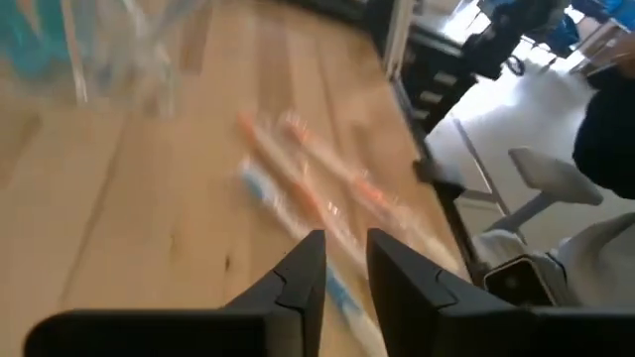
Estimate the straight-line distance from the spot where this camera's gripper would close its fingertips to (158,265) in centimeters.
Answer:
12.4

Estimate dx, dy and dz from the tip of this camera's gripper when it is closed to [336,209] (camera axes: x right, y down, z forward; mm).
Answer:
(3, 3, 145)

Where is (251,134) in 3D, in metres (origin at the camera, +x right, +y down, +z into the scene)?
(-0.056, -0.039, 0.266)

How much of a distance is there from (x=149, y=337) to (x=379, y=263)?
6.4 cm

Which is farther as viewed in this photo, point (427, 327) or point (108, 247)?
point (108, 247)

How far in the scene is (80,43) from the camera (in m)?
0.199

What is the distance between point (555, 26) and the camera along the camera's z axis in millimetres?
518

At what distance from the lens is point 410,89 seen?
585 millimetres

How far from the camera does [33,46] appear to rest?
20.2 centimetres

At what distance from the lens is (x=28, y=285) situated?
0.491ft

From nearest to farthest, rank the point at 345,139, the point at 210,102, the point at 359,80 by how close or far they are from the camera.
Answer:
the point at 210,102
the point at 345,139
the point at 359,80

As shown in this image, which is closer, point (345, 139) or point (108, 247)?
point (108, 247)

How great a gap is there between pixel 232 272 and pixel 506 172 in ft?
7.891

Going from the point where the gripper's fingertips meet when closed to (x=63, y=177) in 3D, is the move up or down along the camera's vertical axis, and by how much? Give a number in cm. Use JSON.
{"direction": "up", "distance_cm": 2.2}

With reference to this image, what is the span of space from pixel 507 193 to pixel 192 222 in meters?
2.221

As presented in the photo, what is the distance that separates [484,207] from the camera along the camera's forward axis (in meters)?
1.829

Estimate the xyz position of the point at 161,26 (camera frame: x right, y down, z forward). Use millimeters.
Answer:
(-100, -98, 200)

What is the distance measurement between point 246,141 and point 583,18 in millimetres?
5699

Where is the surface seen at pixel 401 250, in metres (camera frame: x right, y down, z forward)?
(0.022, 0.019, 0.086)

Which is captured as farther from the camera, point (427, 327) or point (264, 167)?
point (264, 167)

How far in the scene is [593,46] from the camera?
4.165 metres

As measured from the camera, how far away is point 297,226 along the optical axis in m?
0.229

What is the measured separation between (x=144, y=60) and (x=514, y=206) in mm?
2190

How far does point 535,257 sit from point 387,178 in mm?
131

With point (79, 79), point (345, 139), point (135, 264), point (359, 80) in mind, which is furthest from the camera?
point (359, 80)

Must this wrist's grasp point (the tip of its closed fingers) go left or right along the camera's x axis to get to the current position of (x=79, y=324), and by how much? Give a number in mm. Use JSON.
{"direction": "left", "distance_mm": 36}

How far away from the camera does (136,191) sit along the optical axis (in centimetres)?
19.8
